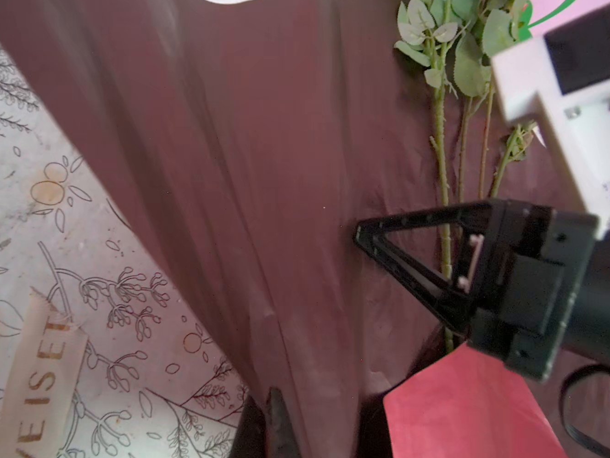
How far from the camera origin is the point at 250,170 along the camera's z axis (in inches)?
7.37

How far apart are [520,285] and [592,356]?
0.046 metres

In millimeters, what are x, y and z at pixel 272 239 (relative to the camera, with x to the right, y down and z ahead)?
(-21, 6, 185)

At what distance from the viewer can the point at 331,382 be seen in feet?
0.604

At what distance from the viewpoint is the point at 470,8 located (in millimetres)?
348

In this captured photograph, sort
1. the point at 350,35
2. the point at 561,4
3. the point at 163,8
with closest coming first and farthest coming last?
the point at 163,8 → the point at 350,35 → the point at 561,4

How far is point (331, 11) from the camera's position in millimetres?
258

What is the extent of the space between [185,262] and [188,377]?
0.171 feet

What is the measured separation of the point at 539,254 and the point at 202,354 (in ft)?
0.502

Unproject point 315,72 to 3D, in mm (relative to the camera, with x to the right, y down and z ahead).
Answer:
(6, -110, 234)

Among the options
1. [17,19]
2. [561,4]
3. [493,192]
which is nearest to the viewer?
[17,19]

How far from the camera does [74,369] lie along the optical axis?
0.118 m

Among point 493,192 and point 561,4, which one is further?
point 561,4

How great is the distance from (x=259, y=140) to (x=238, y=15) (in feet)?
0.292

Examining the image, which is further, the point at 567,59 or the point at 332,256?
the point at 332,256

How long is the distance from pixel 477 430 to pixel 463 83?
0.298 m

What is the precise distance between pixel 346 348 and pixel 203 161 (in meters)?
0.137

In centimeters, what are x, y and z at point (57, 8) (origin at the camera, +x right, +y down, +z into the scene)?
(-12.9, -10.7, 14.4)

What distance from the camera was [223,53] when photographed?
19.5 centimetres

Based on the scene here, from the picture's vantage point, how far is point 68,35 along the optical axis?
14.4 cm

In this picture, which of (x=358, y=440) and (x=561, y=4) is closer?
(x=358, y=440)

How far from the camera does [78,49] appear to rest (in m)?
0.146

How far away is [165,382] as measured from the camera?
0.447 ft
